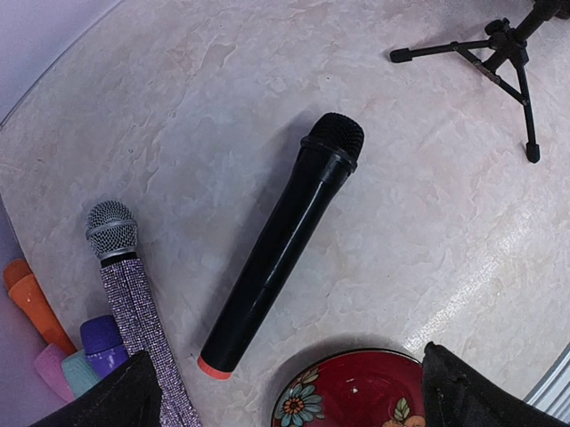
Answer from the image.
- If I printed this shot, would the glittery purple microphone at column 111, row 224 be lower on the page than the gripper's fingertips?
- Nope
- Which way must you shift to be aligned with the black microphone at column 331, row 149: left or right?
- Right
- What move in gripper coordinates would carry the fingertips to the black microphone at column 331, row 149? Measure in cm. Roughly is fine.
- 3 cm right, 3 cm up and 17 cm forward
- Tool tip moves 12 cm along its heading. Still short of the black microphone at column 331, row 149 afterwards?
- Yep
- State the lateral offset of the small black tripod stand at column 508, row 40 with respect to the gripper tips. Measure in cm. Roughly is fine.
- 20 cm right
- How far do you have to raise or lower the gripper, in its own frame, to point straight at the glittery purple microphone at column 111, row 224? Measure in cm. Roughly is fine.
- 3 cm down
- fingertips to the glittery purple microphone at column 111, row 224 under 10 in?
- Yep
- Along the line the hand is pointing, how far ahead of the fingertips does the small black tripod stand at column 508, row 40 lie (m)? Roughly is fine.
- 0.19 m
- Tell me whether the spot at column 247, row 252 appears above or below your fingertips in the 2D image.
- Above
